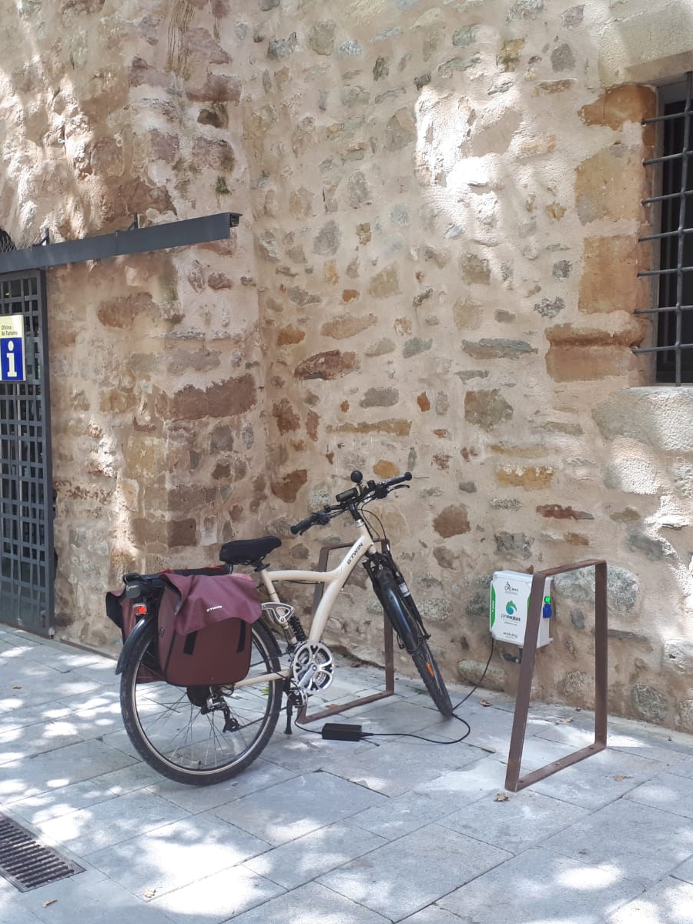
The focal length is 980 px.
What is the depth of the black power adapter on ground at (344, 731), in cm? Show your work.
Edges: (320, 730), (363, 733)
True size ≈ 17.1 cm
Apparent size = √((363 − 320)² + (733 − 730)²) = 43 px
Depth = focal length × true size / apparent size = 980 × 17.1 / 43 = 389.7 cm
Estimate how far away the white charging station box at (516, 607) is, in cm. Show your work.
Edges: (521, 572), (521, 646)
True size ≈ 30.9 cm
Apparent size = 646 − 572 = 74 px
Depth = focal length × true size / apparent size = 980 × 30.9 / 74 = 409.2 cm
